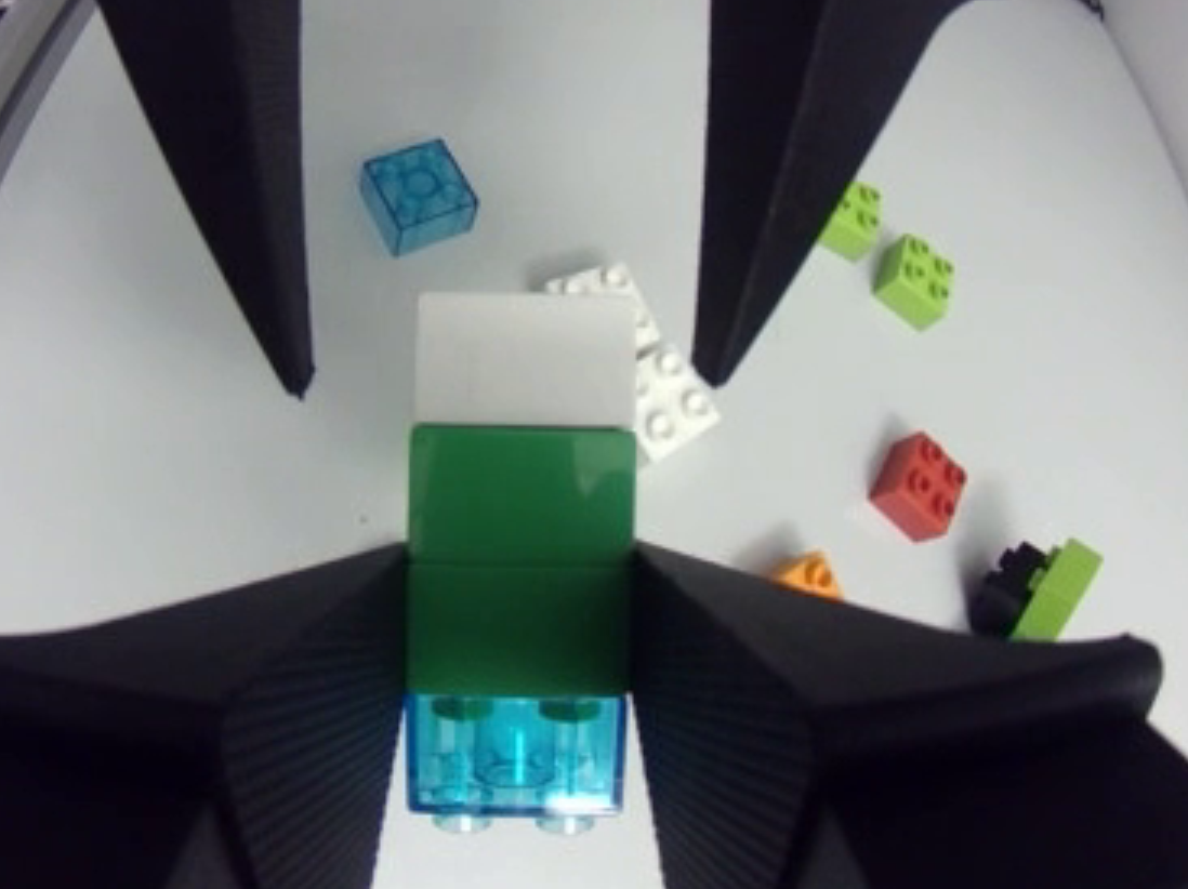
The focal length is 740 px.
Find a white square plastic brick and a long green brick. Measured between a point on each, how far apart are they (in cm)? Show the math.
White square plastic brick: at (527, 355), depth ≈ 10.3 cm
Long green brick: at (517, 488), depth ≈ 10.0 cm
Difference in the image plane ≈ 1.8 cm
Depth difference = 10.3 - 10.0 = 0.3 cm
Straight-line distance = √(difference in the image plane² + depth difference²) = √(1.8² + 0.3²) = 1.8 cm
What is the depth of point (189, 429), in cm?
21.7
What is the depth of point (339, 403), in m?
0.233
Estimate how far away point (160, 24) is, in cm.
7.5
